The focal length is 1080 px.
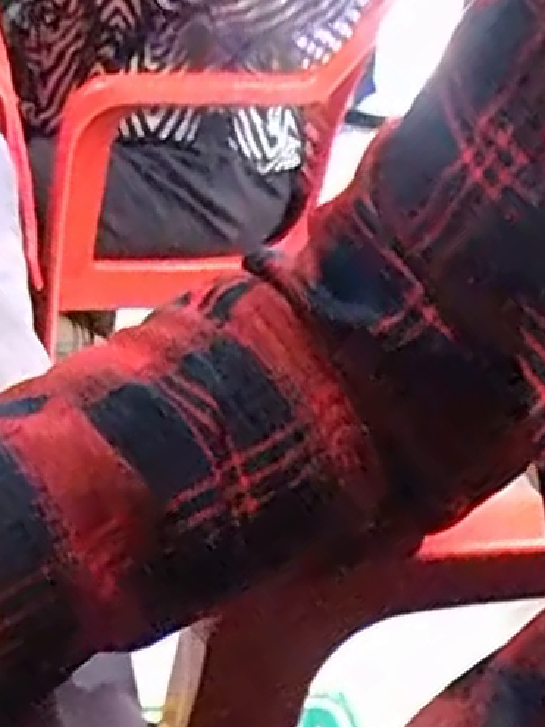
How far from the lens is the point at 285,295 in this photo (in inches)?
11.88

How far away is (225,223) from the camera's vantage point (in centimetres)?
104.2

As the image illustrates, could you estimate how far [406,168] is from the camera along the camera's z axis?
0.293m

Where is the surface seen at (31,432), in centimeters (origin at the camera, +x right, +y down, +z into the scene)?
(-5.3, 1.5, 23.3)

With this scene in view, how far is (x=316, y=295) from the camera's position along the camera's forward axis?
0.297 metres

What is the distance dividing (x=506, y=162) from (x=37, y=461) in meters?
0.125

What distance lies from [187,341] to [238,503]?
0.047 meters

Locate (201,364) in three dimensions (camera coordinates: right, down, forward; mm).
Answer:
(-19, 1, 281)

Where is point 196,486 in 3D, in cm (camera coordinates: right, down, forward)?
(-1.9, 3.0, 26.2)

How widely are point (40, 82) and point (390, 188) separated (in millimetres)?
783

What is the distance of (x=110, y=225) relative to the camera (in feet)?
3.219

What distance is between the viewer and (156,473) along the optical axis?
0.255 m

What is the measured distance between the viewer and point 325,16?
0.957 meters

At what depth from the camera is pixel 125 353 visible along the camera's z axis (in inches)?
11.10

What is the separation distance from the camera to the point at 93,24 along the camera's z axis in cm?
100.4
